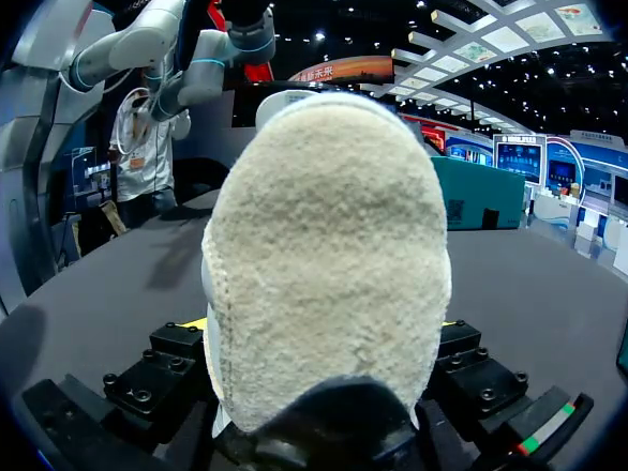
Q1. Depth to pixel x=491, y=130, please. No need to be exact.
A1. 483 centimeters

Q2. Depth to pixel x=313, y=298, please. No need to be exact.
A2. 4 centimeters

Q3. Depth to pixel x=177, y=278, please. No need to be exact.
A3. 21 centimeters

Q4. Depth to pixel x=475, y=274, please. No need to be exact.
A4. 22 centimeters

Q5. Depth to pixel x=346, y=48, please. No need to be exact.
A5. 384 centimeters

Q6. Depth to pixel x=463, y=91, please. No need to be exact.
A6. 433 centimeters

